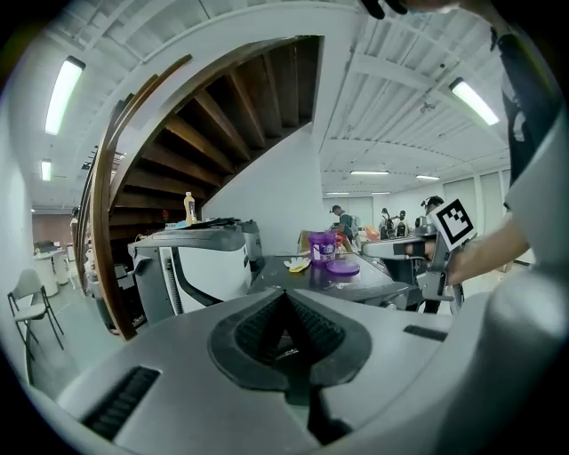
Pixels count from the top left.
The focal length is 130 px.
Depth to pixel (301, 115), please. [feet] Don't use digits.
Five feet
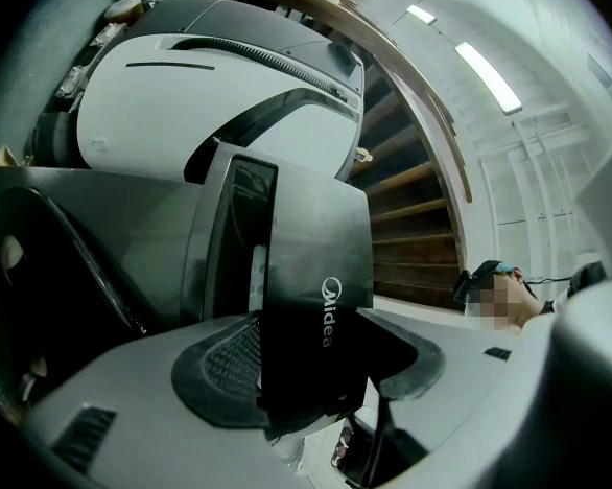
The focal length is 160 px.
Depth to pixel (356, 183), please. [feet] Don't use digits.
Five feet
